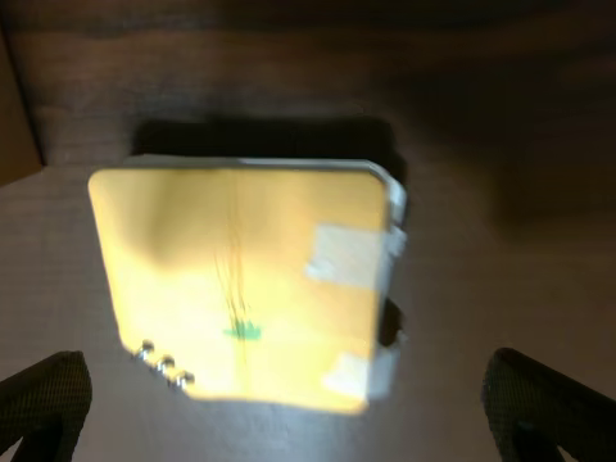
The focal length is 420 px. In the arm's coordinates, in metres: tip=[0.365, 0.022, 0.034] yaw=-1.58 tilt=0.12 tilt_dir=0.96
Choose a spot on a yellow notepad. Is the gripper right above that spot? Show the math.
Yellow notepad: pixel (243, 245)
Going straight down, the gripper lands at: (293, 317)
Offset right in the picture ≈ -0.013 m
Offset up in the picture ≈ 0.022 m
Picture right, in the arm's axes = (cos(yaw), sin(yaw)) = (cos(-1.58), sin(-1.58)) = (-0.009, -1.000)
Picture up, in the arm's axes = (-sin(yaw), cos(yaw)) = (1.000, -0.009)
Move = offset right * picture right + offset up * picture up = -0.013 * (-0.009, -1.000) + 0.022 * (1.000, -0.009) = (0.022, 0.013) m
Goal = tip + move = (0.365, 0.022) + (0.022, 0.013) = (0.387, 0.035) m
Length of the move = sqrt(0.022^2 + 0.013^2) = 0.026 m
Lined up (within 0.02 m)? 0.026 >= 0.02, so no
